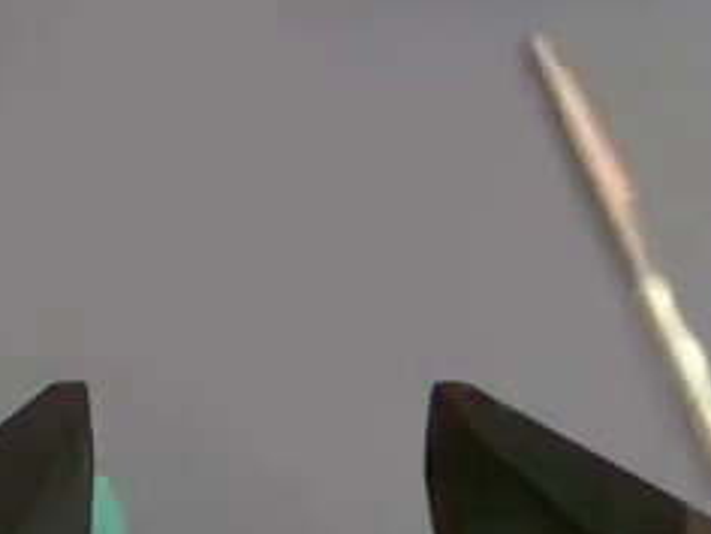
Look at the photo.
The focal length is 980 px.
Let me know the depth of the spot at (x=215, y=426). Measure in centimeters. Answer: ~33 centimeters
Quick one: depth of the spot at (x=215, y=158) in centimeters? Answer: ~35 centimeters
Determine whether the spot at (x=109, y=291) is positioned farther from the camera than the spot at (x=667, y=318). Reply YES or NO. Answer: NO
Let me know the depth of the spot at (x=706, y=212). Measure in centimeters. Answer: ~42 centimeters
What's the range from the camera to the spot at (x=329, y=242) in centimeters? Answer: ~36 centimeters
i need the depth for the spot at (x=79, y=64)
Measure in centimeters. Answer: ~35 centimeters
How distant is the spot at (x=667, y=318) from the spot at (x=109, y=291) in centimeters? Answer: ~21 centimeters
